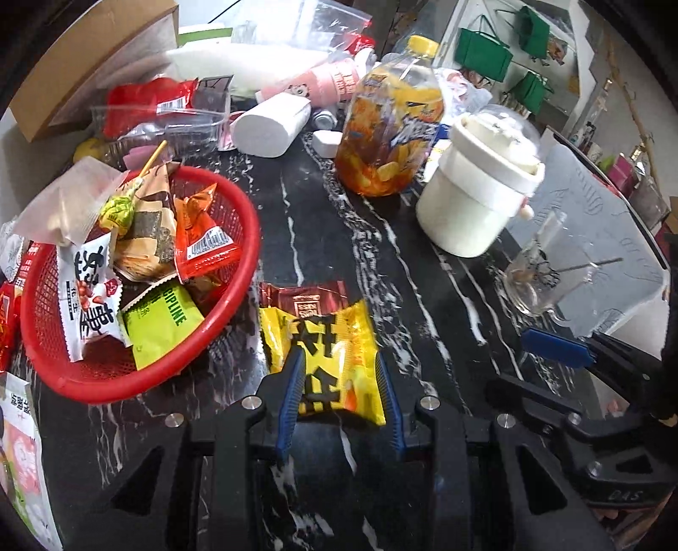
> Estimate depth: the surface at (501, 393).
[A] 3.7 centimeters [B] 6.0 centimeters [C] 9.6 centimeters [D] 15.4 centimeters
[C] 9.6 centimeters
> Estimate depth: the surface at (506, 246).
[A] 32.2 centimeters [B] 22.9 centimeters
[A] 32.2 centimeters
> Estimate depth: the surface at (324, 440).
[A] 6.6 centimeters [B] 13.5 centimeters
[B] 13.5 centimeters
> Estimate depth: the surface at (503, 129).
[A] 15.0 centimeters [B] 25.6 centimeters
[A] 15.0 centimeters
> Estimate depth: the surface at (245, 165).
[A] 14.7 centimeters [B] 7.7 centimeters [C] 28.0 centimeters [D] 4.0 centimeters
[C] 28.0 centimeters
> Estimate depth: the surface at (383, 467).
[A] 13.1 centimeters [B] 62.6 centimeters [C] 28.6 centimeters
[A] 13.1 centimeters
